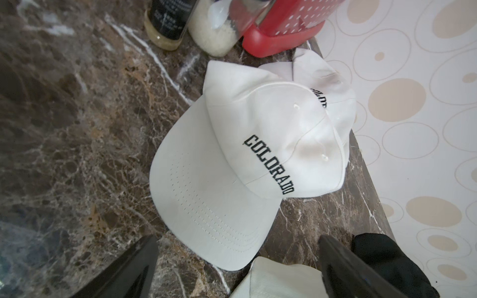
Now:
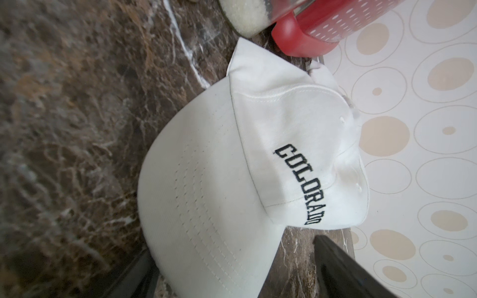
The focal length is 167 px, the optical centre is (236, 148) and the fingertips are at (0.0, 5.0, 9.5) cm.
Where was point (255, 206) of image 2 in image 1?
[236, 185]
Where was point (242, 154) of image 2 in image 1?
[219, 149]
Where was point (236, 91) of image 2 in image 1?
[209, 104]
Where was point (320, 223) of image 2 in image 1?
[295, 191]
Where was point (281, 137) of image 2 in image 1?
[247, 130]
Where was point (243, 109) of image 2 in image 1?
[215, 116]
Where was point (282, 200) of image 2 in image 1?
[254, 177]
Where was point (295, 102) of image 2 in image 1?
[256, 101]
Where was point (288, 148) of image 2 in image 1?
[253, 138]
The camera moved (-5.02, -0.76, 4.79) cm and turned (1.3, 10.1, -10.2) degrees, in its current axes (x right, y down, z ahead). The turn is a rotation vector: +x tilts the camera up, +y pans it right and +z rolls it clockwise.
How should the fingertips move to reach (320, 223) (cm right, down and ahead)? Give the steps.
In image 1: (295, 191)
Lens distortion: small
Corrected for the turn = (295, 191) rotated by (-1.3, -10.1, 10.2) degrees = (256, 200)
Parallax in x = 256 − 320 = -64 px
Pixels from centre = 256 − 236 = 20 px
Depth = (focal length × move right − pixels from centre × move ahead) ÷ parallax = (167 × (-5.02) − 20 × 4.79) ÷ (-64) = (-838.34 − 95.8) ÷ (-64) = -934.14 ÷ (-64) = 14.6 cm
Right of the camera ≈ 7.4 cm
Down from the camera ≈ 6.1 cm
From the fingertips = (right, down, depth) − fingertips = (7.4, 6.1, 14.6) − (0.0, 5.0, 9.5) = (7.4, 1.1, 5.1) cm
Between the fingers? no
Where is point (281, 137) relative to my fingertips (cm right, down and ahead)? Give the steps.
In image 1: (247, 130)
Lens distortion: small
Corrected for the turn = (247, 130) rotated by (-1.3, -10.1, 10.2) degrees = (220, 133)
Parallax in x = 220 − 281 = -61 px
Pixels from centre = 220 − 236 = -16 px
Depth = (focal length × move right − pixels from centre × move ahead) ÷ parallax = (167 × (-5.02) − (-16) × 4.79) ÷ (-61) = (-838.34 − (-76.64)) ÷ (-61) = -761.7 ÷ (-61) = 12.5 cm
Right of the camera = (x − centre x) × depth ÷ focal length = (281 − 236) × 12.5 ÷ 167 = 3.4 cm
Down from the camera = (y − centre y) × depth ÷ focal length = (137 − 148) × 12.5 ÷ 167 = -0.8 cm
From the fingertips = (right, down, depth) − fingertips = (3.4, -0.8, 12.5) − (0.0, 5.0, 9.5) = (3.4, -5.8, 3.0) cm
Between the fingers? no
